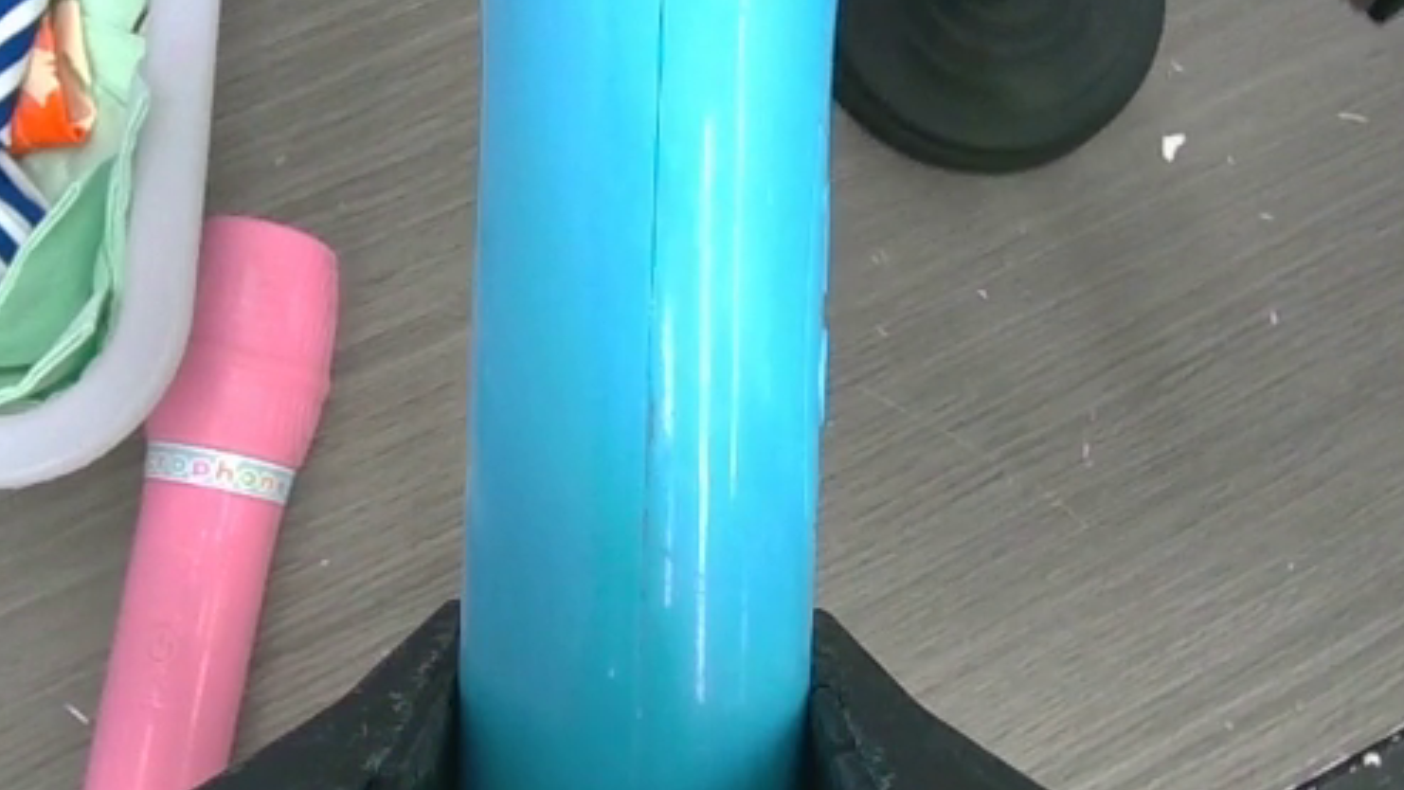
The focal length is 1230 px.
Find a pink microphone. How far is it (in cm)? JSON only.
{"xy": [234, 421], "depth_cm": 30.1}
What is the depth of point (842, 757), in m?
0.10
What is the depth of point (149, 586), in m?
0.30
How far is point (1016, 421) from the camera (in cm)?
36.6
